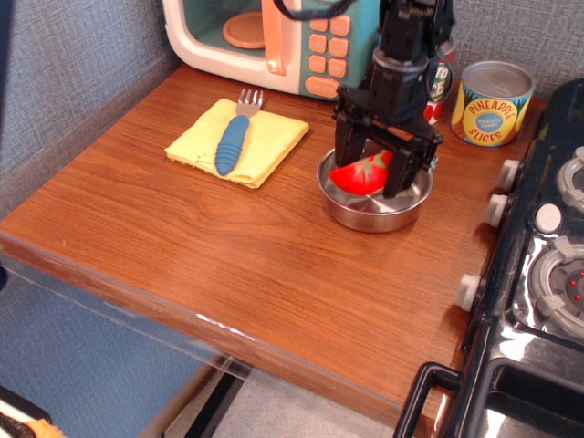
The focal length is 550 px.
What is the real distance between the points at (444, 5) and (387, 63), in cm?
5.3
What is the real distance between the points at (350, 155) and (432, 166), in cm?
7.9
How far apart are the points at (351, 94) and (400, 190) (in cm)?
8.8
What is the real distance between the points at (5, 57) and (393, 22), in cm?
29.4
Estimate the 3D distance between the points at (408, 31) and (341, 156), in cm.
12.5
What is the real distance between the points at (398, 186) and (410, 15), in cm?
13.0
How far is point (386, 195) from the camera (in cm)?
45.5
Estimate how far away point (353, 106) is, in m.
0.458
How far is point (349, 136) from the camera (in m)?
0.463
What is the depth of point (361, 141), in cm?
48.1
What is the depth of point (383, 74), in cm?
41.0
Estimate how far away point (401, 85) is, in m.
0.403
